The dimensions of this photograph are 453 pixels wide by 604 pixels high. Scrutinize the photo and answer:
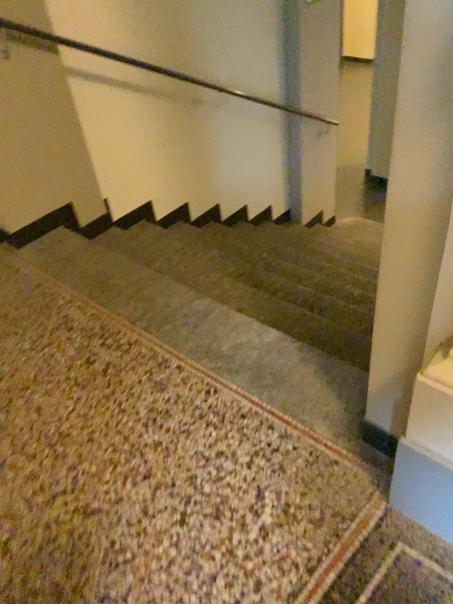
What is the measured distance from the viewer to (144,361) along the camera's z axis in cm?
191

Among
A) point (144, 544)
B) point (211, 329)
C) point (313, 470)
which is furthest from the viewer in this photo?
point (211, 329)

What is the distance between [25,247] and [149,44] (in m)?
1.34

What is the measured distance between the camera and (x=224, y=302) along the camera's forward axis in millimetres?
2324

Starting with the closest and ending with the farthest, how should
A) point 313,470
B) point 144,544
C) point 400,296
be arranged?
1. point 400,296
2. point 144,544
3. point 313,470

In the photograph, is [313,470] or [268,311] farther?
[268,311]

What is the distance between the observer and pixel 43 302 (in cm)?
225

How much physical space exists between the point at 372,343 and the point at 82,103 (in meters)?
2.14

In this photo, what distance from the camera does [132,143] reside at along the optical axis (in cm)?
308

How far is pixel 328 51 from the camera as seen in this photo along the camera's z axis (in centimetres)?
392

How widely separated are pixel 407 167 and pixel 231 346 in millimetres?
1094

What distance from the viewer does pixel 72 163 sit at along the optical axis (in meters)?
2.66

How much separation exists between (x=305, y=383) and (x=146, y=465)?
0.57 meters

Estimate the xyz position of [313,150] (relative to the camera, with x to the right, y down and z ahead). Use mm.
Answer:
(727, -1269, 4363)

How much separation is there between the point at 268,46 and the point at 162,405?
2994mm

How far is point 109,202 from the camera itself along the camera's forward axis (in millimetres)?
3123

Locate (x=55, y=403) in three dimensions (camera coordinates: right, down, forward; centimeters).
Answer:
(-59, 35, 181)

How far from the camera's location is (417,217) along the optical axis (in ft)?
3.23

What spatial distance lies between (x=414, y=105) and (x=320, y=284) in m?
1.99

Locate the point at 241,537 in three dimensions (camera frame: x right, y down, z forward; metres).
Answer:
(0.04, 0.61, 1.38)

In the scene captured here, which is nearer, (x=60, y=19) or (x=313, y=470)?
(x=313, y=470)

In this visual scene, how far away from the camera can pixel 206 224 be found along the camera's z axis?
377 cm

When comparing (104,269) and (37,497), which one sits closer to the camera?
(37,497)
